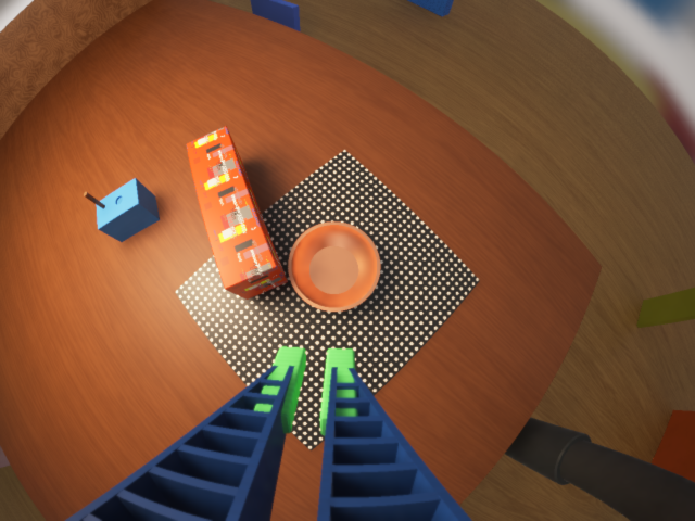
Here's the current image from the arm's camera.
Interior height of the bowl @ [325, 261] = 2.4 centimeters
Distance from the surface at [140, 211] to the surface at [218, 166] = 13.7 centimeters
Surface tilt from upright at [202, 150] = 90°
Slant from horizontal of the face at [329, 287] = 1°
